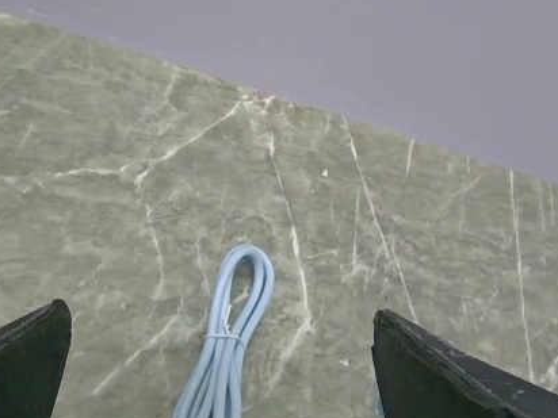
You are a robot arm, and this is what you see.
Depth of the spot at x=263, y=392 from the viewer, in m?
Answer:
0.375 m
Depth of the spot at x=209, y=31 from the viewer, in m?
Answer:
0.520 m
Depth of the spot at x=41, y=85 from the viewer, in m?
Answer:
0.451 m
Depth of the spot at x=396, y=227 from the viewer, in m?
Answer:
0.538 m
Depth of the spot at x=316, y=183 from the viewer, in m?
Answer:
0.526 m
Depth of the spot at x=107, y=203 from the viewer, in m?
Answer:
0.411 m
